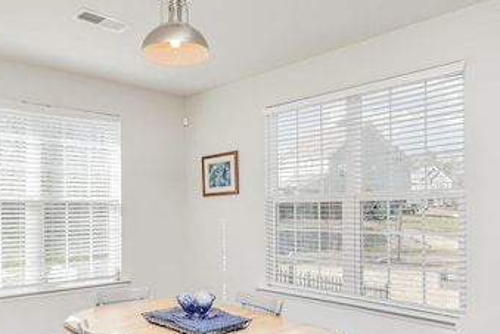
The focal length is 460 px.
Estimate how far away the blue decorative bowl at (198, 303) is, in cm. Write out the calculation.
Edge pixels: (176, 300), (215, 300)
Physical size: about 22.4 cm
Apparent size = 215 - 176 = 39 px
Depth = focal length * physical size / apparent size = 460 * 22.4 / 39 = 264.2 cm
